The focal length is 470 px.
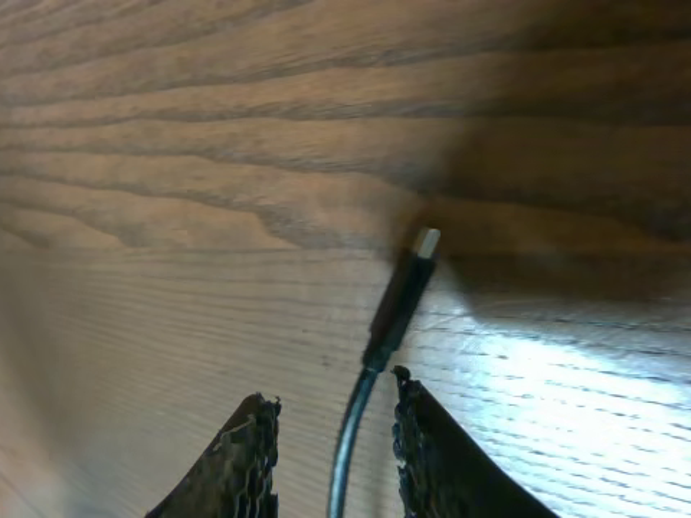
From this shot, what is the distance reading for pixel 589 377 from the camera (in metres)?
0.10

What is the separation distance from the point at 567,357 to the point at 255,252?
0.09 meters

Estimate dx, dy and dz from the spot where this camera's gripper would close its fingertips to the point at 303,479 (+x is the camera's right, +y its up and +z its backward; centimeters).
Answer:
(-1.0, -4.6, -7.5)

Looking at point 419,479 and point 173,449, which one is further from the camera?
point 173,449

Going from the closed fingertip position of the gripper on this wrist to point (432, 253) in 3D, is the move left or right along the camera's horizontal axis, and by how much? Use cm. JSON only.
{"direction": "right", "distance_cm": 2.6}

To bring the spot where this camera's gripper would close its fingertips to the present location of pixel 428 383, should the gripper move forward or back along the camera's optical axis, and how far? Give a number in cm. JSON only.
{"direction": "forward", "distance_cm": 3.1}

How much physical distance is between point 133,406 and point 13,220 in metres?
0.12

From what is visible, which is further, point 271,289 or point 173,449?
point 173,449

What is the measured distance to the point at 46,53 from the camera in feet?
0.57

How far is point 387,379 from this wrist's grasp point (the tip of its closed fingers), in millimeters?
42

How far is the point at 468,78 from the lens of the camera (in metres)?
0.10

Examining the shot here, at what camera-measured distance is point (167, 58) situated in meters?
0.14

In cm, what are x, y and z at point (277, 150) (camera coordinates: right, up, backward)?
(-1.9, 3.0, -12.9)

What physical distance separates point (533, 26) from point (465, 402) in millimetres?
87

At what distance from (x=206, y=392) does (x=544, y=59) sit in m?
0.16

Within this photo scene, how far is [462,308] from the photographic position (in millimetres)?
114

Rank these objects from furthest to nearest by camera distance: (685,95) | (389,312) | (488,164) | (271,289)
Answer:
(271,289) > (389,312) > (488,164) > (685,95)

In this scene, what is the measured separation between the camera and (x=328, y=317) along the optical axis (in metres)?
0.14

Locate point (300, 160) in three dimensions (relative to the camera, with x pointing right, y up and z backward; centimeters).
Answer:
(-1.2, 2.7, -12.6)

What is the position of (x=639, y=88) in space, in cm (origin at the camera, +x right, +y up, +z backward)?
(5.1, 3.0, -8.3)

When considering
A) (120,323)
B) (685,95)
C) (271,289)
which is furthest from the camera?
(120,323)

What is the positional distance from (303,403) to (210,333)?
0.04 m

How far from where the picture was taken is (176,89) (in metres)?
0.14

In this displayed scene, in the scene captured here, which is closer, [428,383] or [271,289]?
[428,383]

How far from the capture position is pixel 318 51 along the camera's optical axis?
11.3 cm

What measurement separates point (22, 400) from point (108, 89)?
272 millimetres

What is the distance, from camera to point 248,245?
14.6 cm
